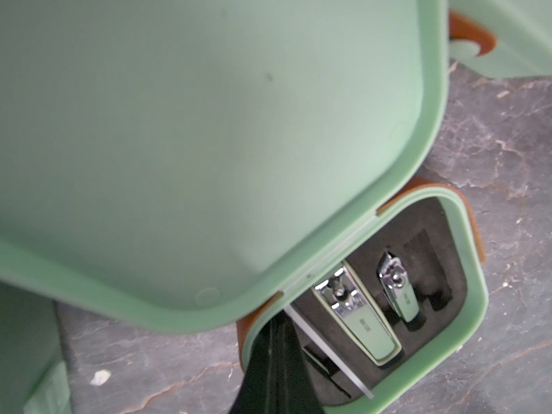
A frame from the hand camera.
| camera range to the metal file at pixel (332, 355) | 11.4 cm |
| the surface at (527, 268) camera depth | 15.8 cm |
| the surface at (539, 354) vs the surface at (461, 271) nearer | the surface at (461, 271) |
